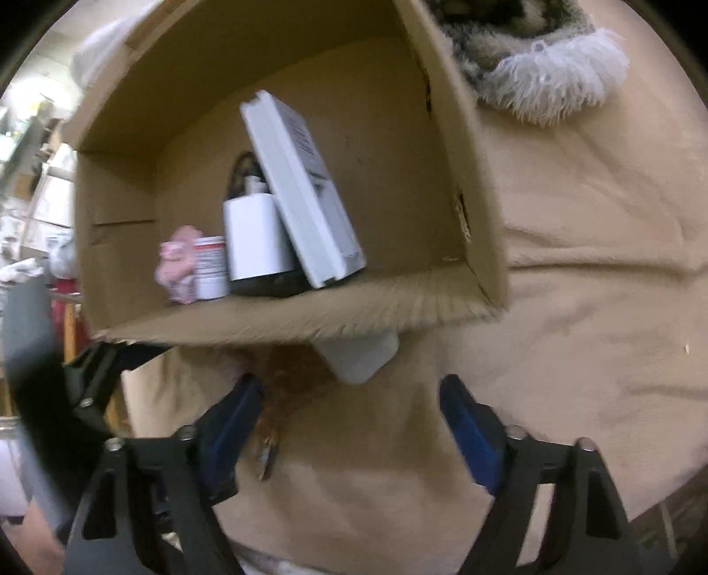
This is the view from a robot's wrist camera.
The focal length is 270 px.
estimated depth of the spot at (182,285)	19.6 cm.
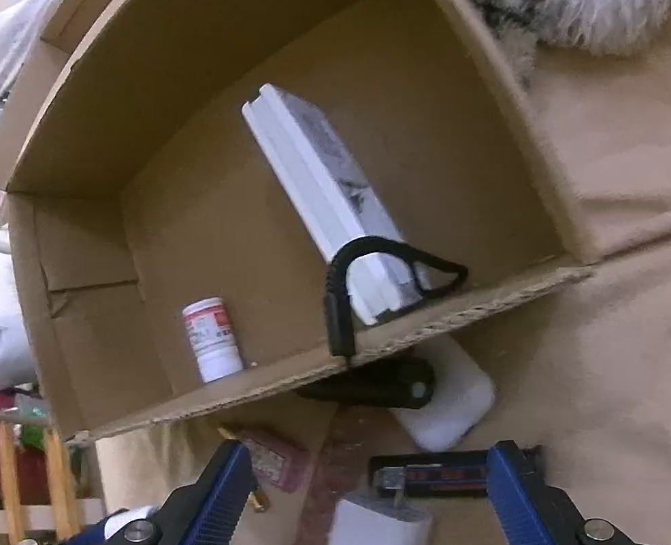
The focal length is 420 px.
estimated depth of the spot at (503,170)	17.2 cm.
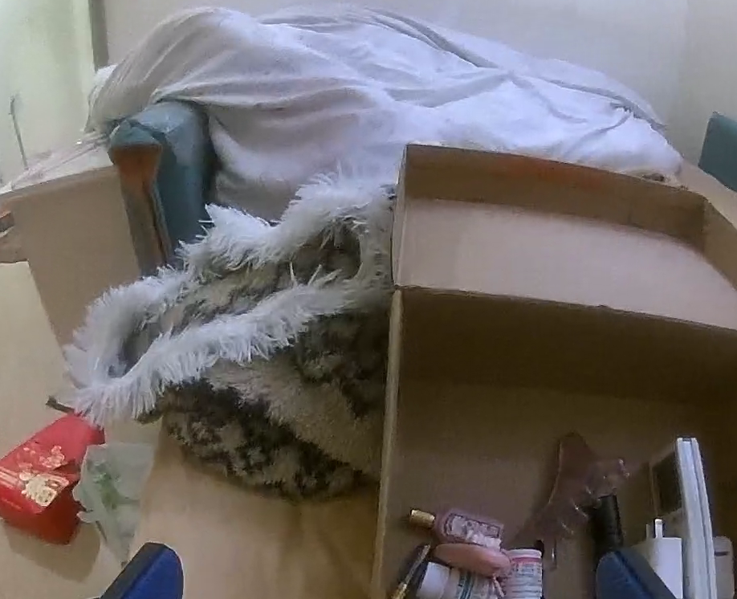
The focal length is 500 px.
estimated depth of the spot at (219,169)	58.9 cm.
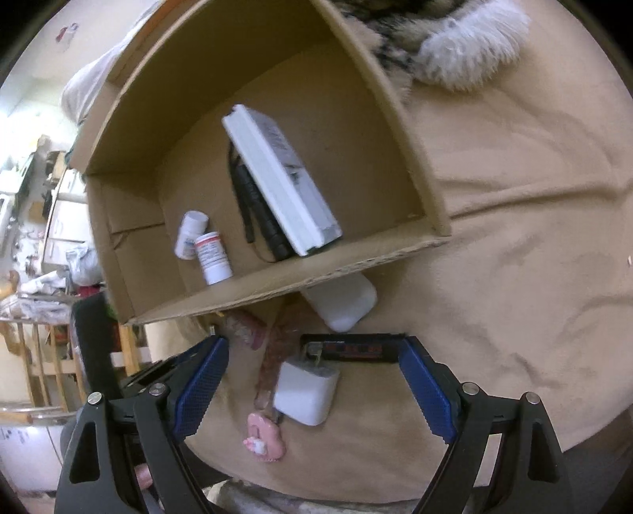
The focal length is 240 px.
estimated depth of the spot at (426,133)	14.8 cm.
